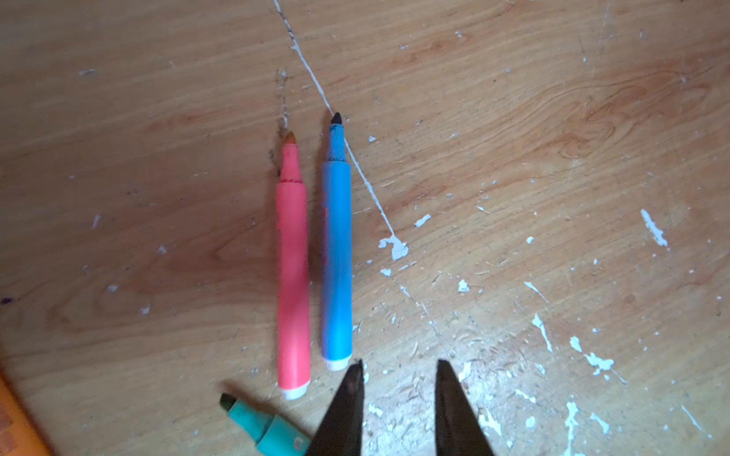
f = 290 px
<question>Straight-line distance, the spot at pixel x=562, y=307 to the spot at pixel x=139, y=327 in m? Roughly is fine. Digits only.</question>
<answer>0.23</answer>
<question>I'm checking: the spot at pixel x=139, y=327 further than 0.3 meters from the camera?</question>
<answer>No</answer>
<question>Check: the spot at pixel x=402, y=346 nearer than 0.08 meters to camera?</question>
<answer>No</answer>
